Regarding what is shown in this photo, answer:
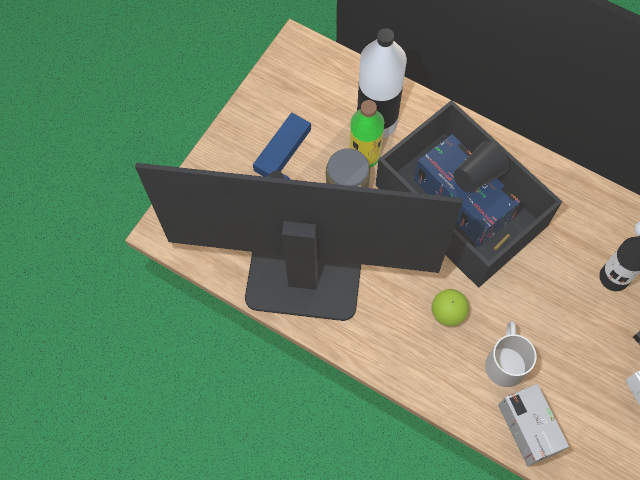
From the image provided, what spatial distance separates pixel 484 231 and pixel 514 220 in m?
0.125

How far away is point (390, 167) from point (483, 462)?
3.509 feet

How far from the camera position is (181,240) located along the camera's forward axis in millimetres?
1661

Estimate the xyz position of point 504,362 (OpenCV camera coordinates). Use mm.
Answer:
(352, 234, 1695)

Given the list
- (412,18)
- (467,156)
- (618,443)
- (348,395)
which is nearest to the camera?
(618,443)

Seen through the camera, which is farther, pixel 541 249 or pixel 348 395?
pixel 348 395

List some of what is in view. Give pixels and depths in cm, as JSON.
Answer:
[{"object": "box", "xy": [478, 204], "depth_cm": 172.0}]

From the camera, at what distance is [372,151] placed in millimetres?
1791

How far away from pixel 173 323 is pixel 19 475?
0.583 meters

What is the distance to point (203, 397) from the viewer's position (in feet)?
8.189

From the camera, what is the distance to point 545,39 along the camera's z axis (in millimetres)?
1948

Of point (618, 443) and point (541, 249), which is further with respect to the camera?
point (541, 249)

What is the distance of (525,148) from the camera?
1871 millimetres

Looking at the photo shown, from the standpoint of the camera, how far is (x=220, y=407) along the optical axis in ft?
8.153

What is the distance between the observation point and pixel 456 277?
176.4 centimetres

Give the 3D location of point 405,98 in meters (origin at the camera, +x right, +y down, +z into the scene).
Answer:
(0.185, -0.306, 1.919)

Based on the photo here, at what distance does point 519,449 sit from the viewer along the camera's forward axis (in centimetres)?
163.4

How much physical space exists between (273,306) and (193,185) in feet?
1.298
